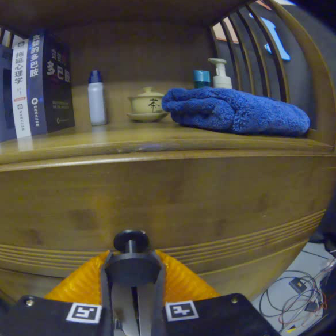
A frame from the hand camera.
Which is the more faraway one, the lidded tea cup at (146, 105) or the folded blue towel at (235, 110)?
the lidded tea cup

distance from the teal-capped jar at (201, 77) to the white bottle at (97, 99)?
about 23.2 centimeters

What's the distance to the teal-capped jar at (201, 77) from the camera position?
about 37.5 centimeters

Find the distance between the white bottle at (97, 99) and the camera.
about 32.7 centimeters

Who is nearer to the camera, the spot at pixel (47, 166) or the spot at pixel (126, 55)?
the spot at pixel (47, 166)

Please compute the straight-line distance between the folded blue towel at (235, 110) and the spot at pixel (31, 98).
about 31.7 centimeters

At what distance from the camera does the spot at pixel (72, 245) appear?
about 12.4 centimeters

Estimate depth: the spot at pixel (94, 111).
about 33.5 centimeters

